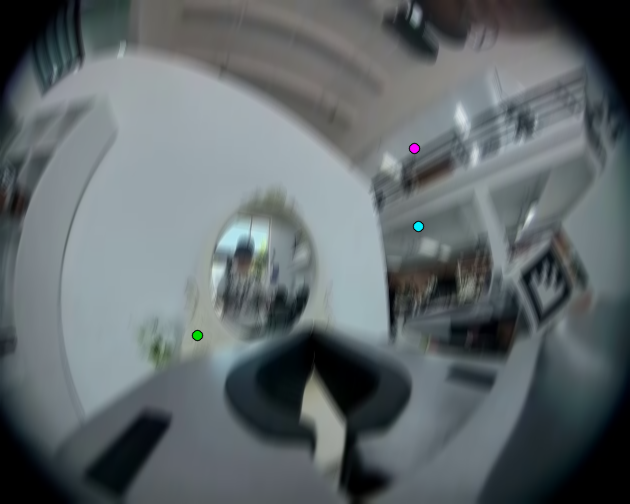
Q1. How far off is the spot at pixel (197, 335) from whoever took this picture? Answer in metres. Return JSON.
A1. {"estimate_m": 0.38}

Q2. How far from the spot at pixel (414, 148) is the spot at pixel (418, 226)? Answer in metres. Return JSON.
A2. {"estimate_m": 3.12}

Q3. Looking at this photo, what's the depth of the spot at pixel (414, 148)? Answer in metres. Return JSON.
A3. {"estimate_m": 4.02}

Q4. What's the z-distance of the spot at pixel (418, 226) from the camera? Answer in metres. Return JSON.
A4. {"estimate_m": 3.25}

